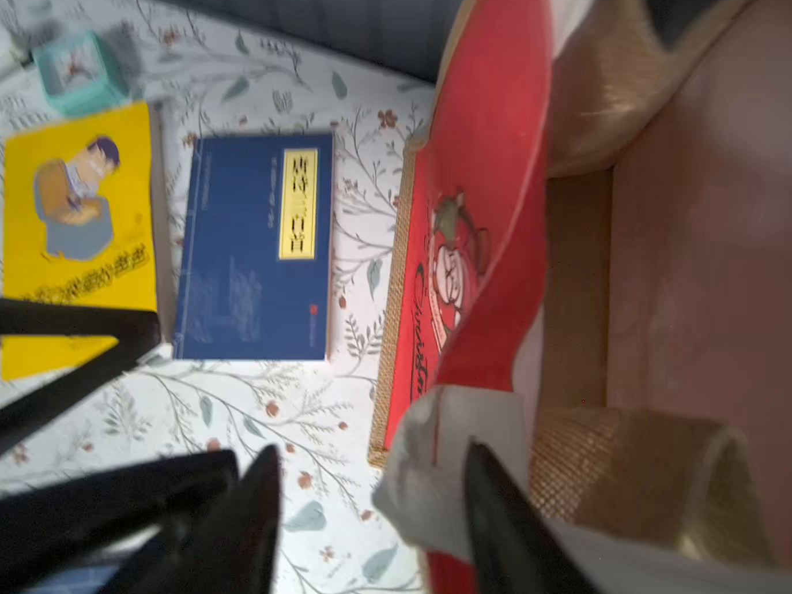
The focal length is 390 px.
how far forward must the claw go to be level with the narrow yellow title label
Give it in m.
0.270 metres

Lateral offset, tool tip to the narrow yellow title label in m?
0.075 metres left

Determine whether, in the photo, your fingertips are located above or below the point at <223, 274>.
below

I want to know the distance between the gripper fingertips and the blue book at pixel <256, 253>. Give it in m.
0.260 metres

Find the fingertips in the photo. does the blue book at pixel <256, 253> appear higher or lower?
higher

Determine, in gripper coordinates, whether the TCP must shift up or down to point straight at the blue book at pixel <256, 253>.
down

